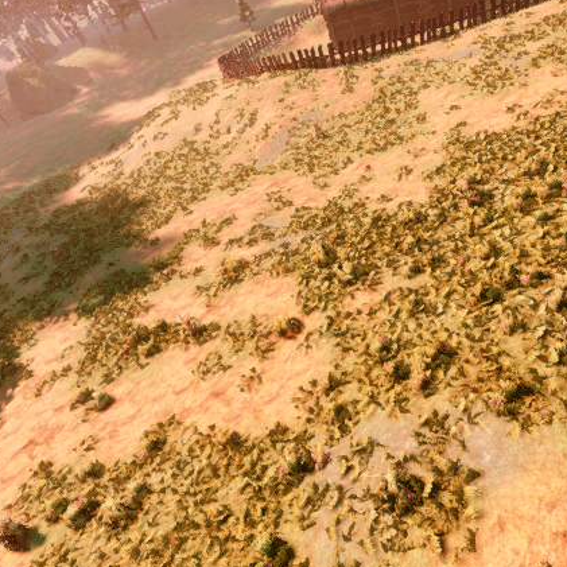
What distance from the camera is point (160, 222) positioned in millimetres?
21290

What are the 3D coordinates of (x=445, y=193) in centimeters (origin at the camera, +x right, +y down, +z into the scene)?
(526, -290, 1341)

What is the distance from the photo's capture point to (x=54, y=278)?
2112 centimetres

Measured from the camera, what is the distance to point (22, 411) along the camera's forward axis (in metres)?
14.0

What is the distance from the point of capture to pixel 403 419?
7237mm

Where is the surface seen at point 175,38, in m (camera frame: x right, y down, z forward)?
(-13.89, -32.70, 60.65)

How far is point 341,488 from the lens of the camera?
6728 mm

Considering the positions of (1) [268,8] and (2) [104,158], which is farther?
(1) [268,8]

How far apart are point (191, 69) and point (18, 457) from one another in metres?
44.7

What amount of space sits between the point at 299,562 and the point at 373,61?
26.7m

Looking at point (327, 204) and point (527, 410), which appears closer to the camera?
point (527, 410)

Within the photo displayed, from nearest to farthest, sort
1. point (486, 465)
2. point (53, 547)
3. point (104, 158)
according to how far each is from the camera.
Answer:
point (486, 465) → point (53, 547) → point (104, 158)

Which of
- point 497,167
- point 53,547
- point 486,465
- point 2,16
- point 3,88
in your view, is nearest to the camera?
point 486,465

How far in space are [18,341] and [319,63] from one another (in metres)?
22.4

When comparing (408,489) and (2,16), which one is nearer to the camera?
(408,489)

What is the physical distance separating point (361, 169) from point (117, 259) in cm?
1144

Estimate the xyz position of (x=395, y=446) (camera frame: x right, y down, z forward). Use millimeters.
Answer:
(1857, 2674, 6825)

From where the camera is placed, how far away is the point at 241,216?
18884 mm

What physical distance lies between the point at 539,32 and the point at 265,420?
73.4 feet

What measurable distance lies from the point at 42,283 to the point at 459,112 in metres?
20.4

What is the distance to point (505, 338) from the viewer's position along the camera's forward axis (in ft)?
23.6

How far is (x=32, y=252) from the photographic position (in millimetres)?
24465

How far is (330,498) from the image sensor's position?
6.75 m
